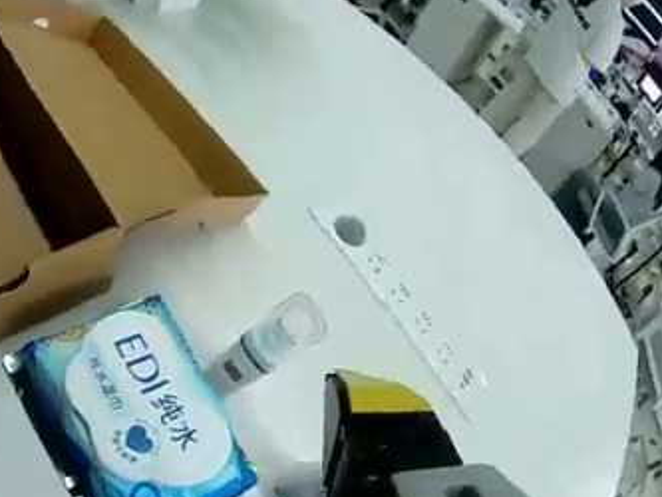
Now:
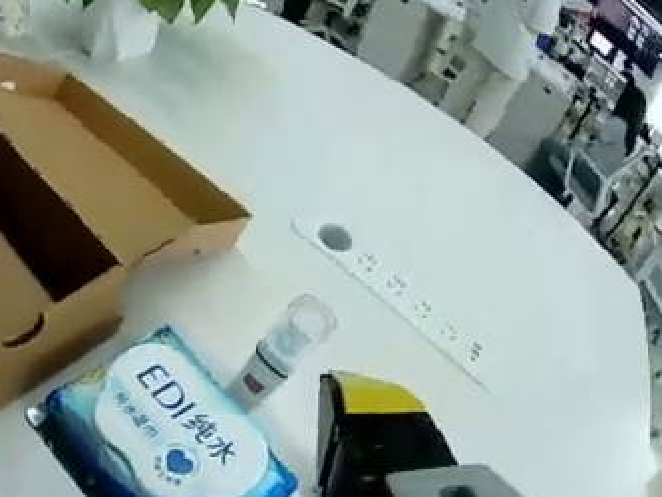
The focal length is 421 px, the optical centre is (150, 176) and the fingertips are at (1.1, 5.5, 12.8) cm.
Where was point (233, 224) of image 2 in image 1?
[246, 200]
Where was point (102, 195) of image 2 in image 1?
[116, 150]
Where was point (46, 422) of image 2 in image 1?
[20, 372]
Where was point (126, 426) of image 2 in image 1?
[93, 393]
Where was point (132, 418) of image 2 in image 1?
[101, 386]
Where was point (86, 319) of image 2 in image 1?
[73, 275]
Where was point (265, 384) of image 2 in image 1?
[244, 375]
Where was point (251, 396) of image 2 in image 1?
[229, 382]
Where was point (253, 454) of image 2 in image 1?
[216, 444]
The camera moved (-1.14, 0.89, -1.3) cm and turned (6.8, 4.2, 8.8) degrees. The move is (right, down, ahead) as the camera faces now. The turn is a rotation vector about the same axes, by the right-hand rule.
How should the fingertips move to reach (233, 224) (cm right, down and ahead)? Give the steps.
Same point in image 1: (246, 200)
Lens distortion: too large to triangulate
Depth by eye ≈ 33.7 cm
Right of the camera = (x − centre x) × depth / focal length = (233 − 150) × 33.7 / 421 = 6.6 cm
Down from the camera = (y − centre y) × depth / focal length = (224 − 176) × 33.7 / 421 = 3.8 cm
Offset = (right, down, depth) − fingertips = (6.6, 3.8, 33.7) − (1.1, 5.5, 12.8) = (5.5, -1.7, 20.9) cm
Between the fingers? no
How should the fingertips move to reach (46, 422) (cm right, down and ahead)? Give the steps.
Same point in image 1: (20, 372)
Lens distortion: too large to triangulate
Depth by eye ≈ 24.1 cm
Right of the camera ≈ -6.9 cm
Down from the camera ≈ 16.4 cm
Offset = (right, down, depth) − fingertips = (-6.9, 16.4, 24.1) − (1.1, 5.5, 12.8) = (-8.0, 10.9, 11.3) cm
Between the fingers? no
